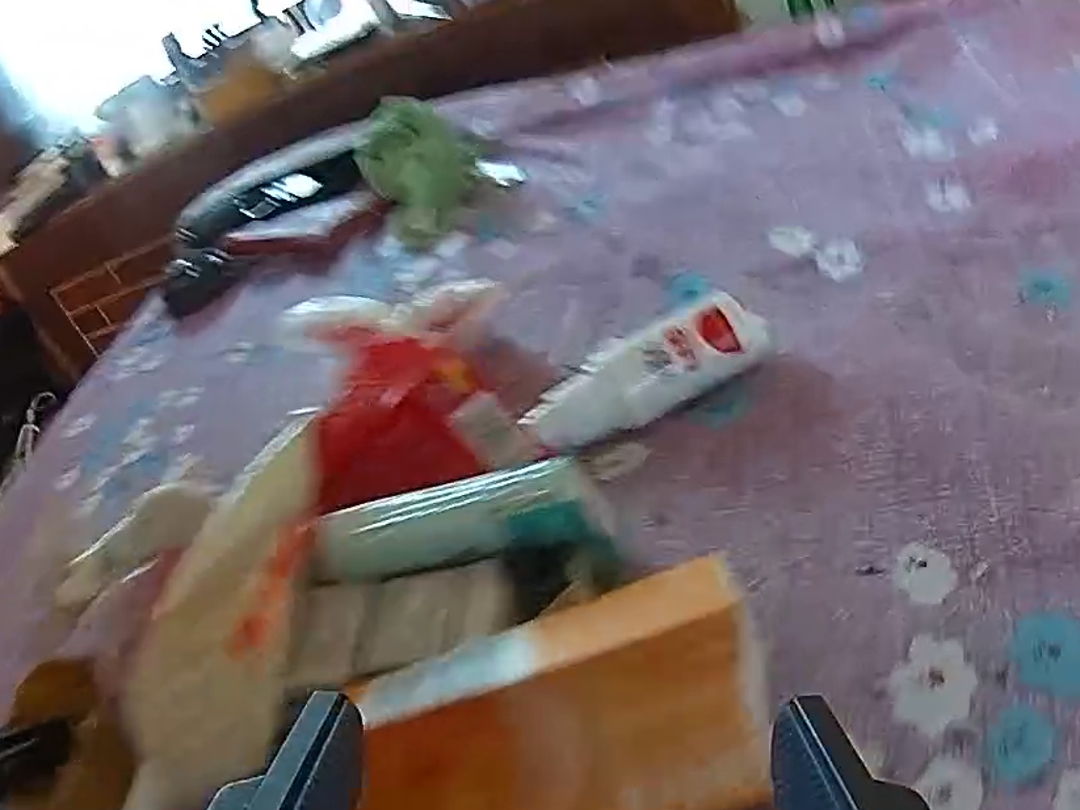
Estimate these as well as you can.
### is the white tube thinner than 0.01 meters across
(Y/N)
N

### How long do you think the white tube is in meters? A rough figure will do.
0.09 meters

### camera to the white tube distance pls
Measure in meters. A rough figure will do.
0.28 meters

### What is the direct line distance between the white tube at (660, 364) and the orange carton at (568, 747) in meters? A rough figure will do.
0.15 meters

